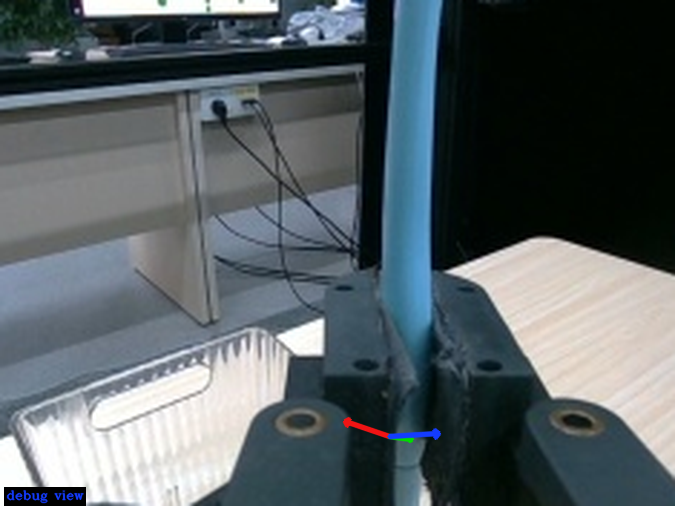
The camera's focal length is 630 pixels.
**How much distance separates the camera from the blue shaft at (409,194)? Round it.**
I'd estimate 0.1 metres.

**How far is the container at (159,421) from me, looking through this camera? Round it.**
0.3 metres.

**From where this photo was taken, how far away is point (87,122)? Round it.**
Around 1.5 metres.

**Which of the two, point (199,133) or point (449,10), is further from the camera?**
I'd go with point (199,133).

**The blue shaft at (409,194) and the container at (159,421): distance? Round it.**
Approximately 0.2 metres.

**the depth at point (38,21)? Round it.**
3.2 metres from the camera.

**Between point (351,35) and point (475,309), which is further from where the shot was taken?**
I think point (351,35).

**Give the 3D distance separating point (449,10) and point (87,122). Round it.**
Looks like 0.9 metres.

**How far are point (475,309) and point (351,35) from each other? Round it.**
Roughly 1.9 metres in a straight line.

